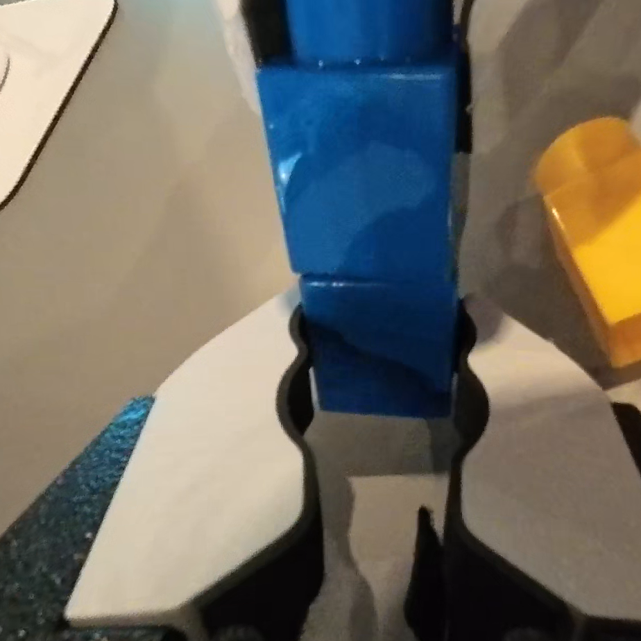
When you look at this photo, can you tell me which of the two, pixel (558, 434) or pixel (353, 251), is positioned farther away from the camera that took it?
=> pixel (353, 251)
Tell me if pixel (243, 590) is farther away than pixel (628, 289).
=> no
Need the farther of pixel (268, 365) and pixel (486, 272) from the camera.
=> pixel (486, 272)
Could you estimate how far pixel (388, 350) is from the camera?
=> 11.5 cm
